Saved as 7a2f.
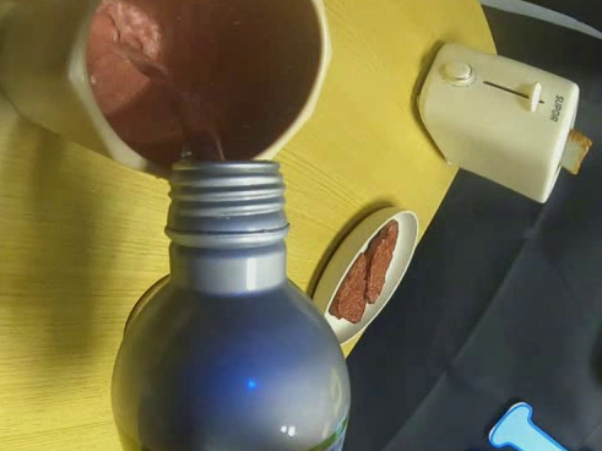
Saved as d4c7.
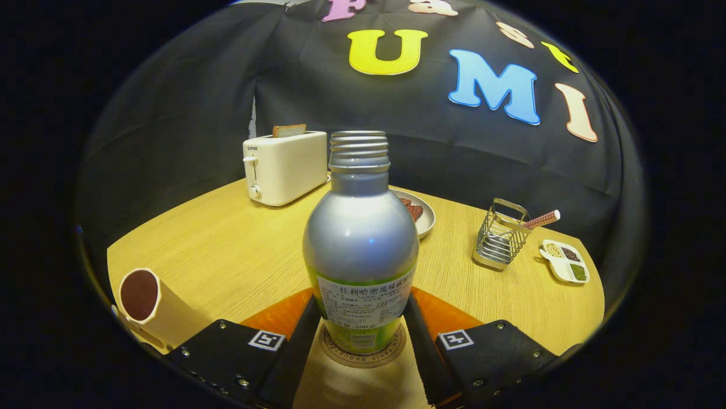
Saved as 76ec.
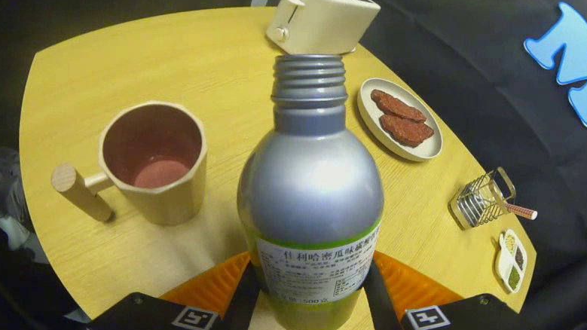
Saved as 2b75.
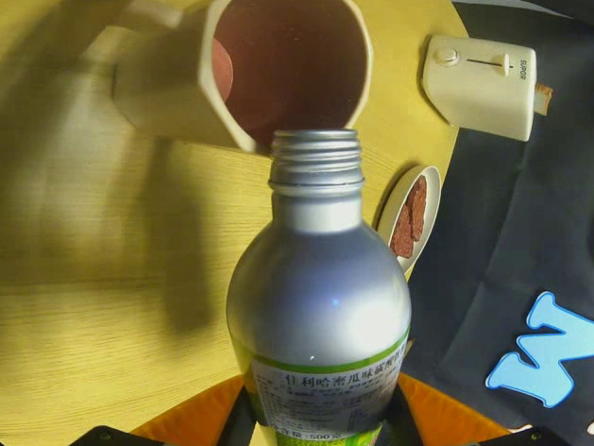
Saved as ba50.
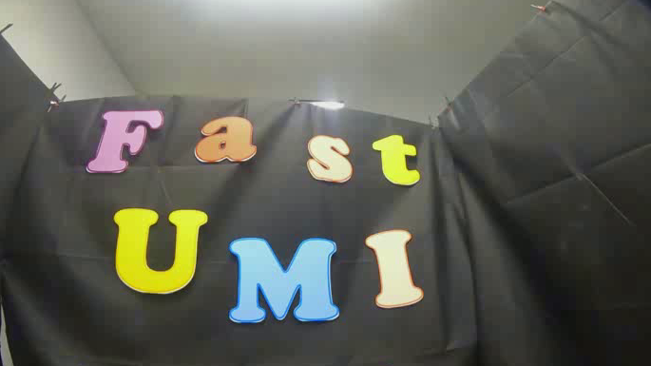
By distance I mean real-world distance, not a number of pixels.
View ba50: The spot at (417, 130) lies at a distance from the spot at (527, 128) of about 19 in.
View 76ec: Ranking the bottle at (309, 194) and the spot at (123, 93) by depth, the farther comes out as the spot at (123, 93).
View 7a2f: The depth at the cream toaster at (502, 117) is 15 in.
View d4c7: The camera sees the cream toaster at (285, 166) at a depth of 16 in.
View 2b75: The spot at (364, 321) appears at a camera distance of 3 in.
